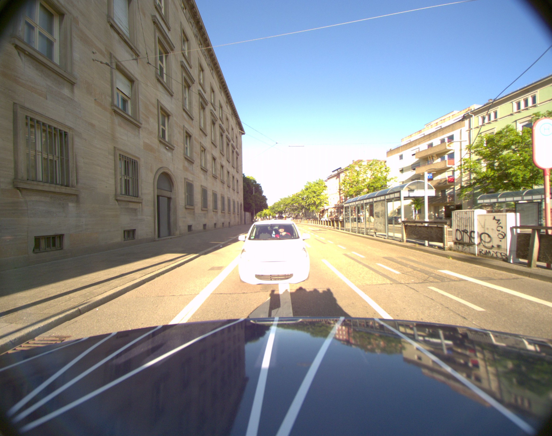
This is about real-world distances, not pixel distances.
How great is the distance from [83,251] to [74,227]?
3.15 feet

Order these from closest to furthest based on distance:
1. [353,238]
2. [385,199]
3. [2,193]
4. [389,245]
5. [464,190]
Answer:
[2,193], [389,245], [385,199], [353,238], [464,190]

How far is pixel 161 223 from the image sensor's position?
12.7 metres

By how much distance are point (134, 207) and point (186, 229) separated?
5.89 metres

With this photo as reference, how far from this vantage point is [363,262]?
22.5 ft

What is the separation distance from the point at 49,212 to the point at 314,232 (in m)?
17.7

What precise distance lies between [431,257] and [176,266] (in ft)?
30.1

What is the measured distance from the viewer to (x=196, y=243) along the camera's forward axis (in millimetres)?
12143

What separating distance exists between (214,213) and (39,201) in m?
16.6

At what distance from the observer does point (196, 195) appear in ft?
58.2

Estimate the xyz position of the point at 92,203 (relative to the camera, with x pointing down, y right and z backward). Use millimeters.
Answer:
(-676, -7421, -7789)

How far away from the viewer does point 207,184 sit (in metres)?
20.6

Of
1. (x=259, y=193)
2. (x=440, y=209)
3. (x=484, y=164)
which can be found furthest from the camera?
(x=259, y=193)

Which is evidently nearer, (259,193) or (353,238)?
(353,238)

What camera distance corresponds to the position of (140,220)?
34.5 ft

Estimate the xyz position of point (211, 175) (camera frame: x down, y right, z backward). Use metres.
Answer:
(-4.97, -7.35, -21.69)

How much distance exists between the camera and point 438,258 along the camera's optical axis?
22.2 ft

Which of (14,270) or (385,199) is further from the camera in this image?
(385,199)

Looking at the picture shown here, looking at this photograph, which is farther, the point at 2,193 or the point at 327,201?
the point at 327,201

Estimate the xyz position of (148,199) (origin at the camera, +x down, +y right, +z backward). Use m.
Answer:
(-1.20, -7.42, -11.15)

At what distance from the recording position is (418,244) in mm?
9712

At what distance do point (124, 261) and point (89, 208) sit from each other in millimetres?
2668

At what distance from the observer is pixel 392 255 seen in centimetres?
775
